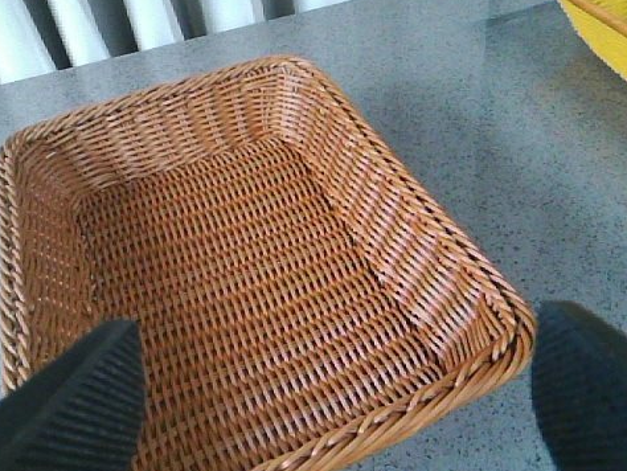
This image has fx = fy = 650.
[request] whats closer to the camera the spot at (417, 394) or the spot at (66, 229)
[reply] Comparing the spot at (417, 394) with the spot at (66, 229), the nearer to the camera is the spot at (417, 394).
[request] whats closer to the camera the spot at (107, 389) or the spot at (45, 275)
[reply] Comparing the spot at (107, 389) with the spot at (45, 275), the nearer to the camera is the spot at (107, 389).
[request] whats closer to the camera the brown wicker basket seen at (262, 297) or the spot at (523, 390)
[reply] Comparing the brown wicker basket seen at (262, 297) with the spot at (523, 390), the nearer to the camera is the spot at (523, 390).
[request] whats closer to the camera the spot at (300, 58) or the spot at (405, 390)
[reply] Comparing the spot at (300, 58) with the spot at (405, 390), the nearer to the camera is the spot at (405, 390).
[request] Give the 3D distance separating the brown wicker basket seen at (262, 297) and the spot at (417, 394).
[reply] Between the brown wicker basket seen at (262, 297) and the spot at (417, 394), the distance is 15.1 cm.
